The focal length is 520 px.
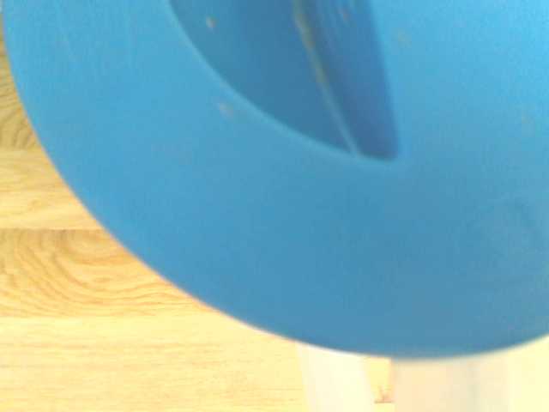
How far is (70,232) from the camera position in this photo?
311 millimetres

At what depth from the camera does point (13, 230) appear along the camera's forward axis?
30.8cm

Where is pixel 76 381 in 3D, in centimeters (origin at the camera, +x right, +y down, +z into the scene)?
(-11.1, 10.0, 29.3)

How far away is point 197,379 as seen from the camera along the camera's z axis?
11.74 inches

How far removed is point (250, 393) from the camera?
0.980 feet

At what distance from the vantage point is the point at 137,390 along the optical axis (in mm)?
294

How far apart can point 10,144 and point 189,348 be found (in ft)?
0.54

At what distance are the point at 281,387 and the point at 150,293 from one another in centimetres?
9.4

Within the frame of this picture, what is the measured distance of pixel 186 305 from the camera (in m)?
0.31

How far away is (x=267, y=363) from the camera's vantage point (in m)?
0.30

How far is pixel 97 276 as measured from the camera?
306mm

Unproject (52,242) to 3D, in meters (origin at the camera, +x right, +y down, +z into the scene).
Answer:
(-0.131, 0.024, 0.308)

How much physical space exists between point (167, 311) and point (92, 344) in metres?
0.04

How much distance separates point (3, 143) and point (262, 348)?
19.9 centimetres

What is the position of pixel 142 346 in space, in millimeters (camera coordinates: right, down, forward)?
(-76, 83, 300)

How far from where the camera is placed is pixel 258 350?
0.30 meters

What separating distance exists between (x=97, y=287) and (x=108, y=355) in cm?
3.9
